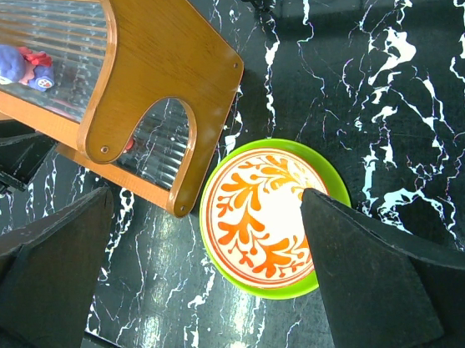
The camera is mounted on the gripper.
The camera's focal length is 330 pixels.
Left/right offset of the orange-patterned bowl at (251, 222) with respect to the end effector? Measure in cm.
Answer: right by 4.3 cm
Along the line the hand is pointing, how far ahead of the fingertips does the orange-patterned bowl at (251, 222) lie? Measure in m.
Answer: ~0.071 m
